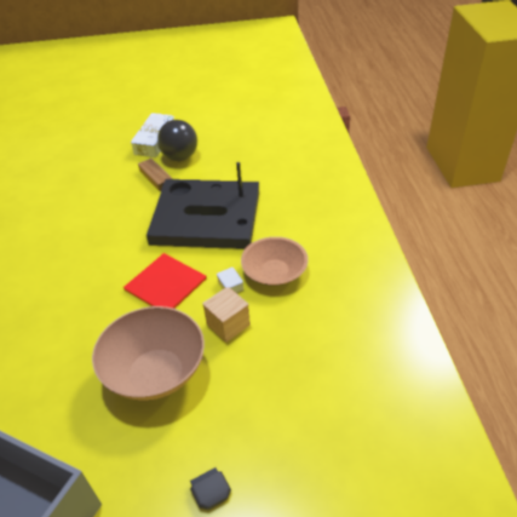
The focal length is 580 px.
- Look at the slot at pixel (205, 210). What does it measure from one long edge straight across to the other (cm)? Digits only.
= 2
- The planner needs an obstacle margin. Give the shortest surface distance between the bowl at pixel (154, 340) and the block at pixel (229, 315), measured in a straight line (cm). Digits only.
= 3
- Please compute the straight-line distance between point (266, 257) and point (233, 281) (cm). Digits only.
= 7
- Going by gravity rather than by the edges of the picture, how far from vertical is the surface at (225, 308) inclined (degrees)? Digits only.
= 90
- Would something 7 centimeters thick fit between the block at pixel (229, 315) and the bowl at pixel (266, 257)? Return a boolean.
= false
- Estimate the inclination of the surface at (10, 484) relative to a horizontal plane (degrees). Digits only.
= 0
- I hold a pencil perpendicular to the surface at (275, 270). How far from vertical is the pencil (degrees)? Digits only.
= 0
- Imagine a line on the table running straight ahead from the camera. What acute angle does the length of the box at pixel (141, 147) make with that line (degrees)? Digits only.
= 18
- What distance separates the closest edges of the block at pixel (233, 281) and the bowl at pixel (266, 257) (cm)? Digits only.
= 1
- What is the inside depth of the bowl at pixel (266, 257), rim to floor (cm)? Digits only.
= 2
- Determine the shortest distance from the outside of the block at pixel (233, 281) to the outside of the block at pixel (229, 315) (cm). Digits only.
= 2
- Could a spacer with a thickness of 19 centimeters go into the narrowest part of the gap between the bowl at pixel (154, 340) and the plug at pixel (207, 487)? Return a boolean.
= false
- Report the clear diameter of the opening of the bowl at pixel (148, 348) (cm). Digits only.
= 12
